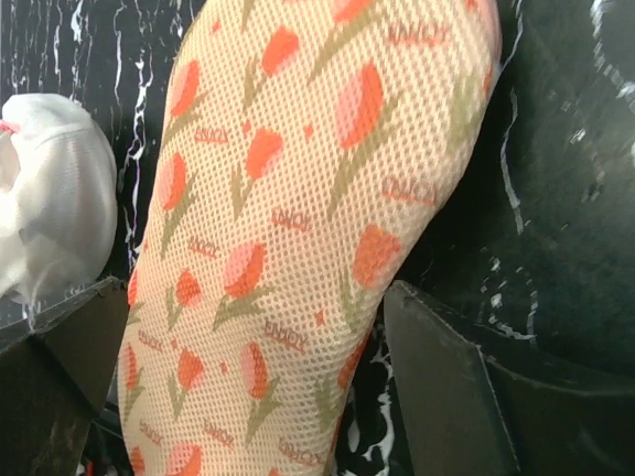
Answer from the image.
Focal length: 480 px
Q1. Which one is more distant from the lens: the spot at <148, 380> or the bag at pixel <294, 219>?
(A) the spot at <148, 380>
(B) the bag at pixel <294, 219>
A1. A

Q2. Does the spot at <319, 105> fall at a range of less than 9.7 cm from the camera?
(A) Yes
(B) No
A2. B

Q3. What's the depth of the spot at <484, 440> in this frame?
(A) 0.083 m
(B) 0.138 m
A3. A

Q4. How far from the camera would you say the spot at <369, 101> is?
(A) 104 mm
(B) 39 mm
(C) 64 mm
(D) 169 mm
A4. D

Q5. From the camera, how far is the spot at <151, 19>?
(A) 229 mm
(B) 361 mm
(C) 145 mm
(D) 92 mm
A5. B

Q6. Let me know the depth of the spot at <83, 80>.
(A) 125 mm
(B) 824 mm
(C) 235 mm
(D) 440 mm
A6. D

